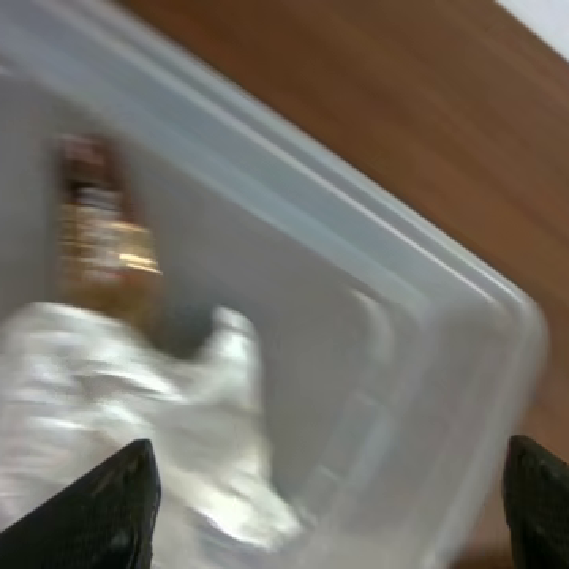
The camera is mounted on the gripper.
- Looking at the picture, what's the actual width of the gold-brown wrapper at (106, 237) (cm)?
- Looks like 4.2 cm.
